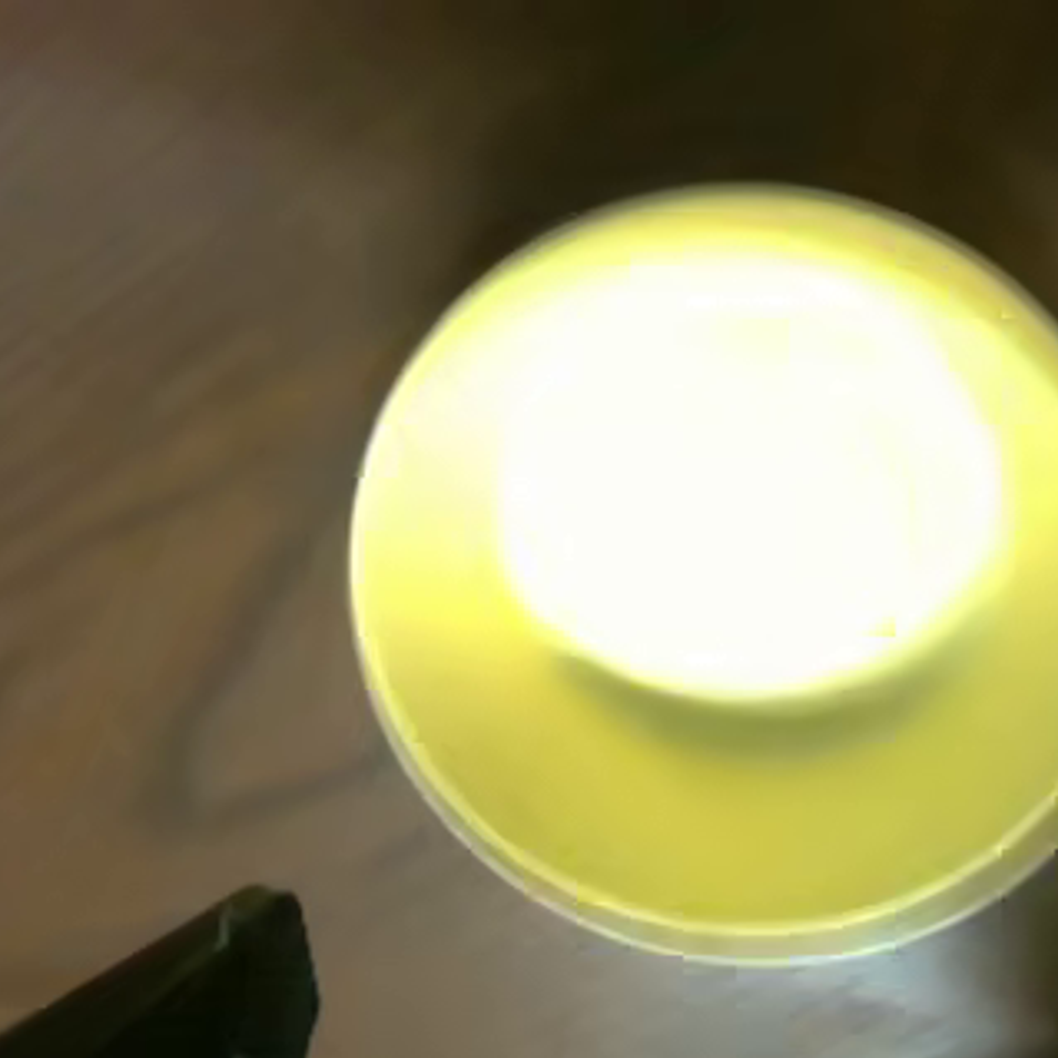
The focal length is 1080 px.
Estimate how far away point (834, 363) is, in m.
0.187
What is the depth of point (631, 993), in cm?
23.8
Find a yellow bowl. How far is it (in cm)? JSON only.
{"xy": [774, 797], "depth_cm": 19.8}
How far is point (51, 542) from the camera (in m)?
0.220
